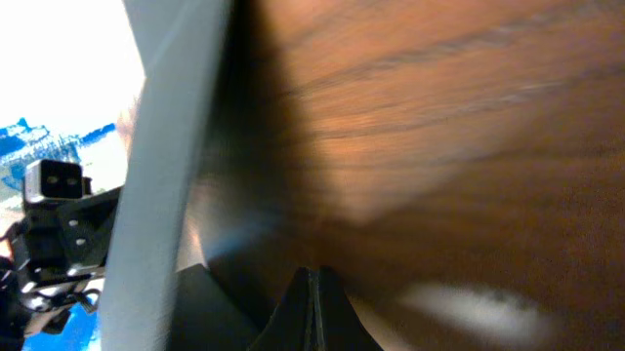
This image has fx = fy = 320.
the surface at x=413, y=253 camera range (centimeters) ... 6.8
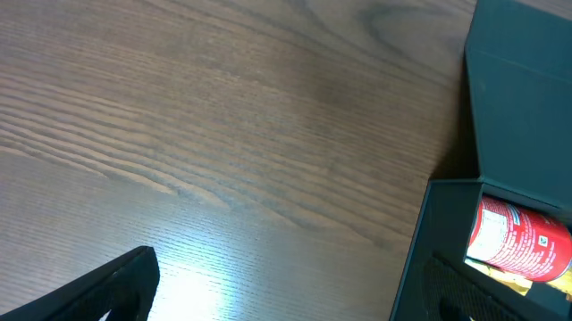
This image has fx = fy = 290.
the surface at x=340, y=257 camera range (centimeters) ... 31.7
